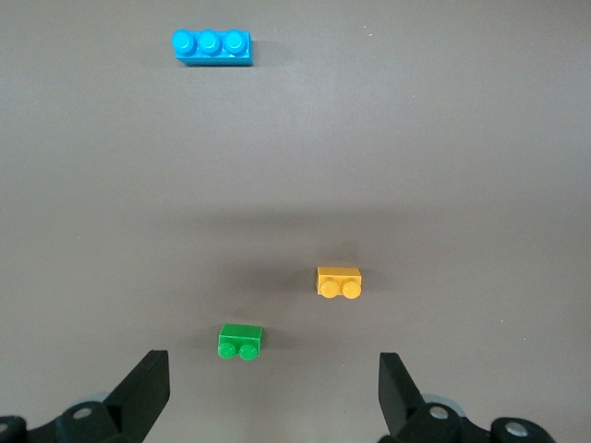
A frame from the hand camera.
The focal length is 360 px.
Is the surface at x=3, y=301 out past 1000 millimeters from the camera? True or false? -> false
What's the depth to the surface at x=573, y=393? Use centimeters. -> 61.1 centimeters
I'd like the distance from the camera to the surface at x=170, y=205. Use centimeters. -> 53.1 centimeters
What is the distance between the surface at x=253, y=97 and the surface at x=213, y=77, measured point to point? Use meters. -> 0.060 meters
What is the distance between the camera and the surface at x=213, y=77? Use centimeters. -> 49.0 centimeters
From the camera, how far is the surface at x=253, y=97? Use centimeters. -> 49.7 centimeters
